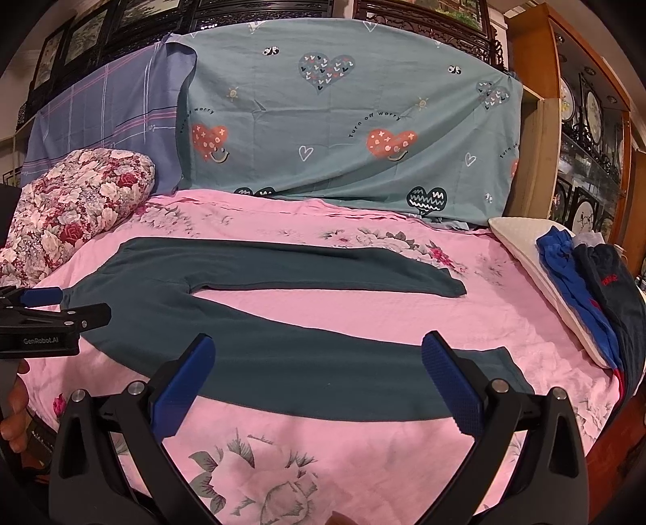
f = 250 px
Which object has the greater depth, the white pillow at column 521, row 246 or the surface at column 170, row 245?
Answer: The white pillow at column 521, row 246
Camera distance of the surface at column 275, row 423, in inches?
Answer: 7.2 in
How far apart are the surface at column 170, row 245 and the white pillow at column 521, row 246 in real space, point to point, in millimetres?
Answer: 896 mm
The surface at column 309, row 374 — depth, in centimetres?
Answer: 23.7 cm
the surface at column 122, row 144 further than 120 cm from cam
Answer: No
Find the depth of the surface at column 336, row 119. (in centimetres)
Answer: 65.7 cm
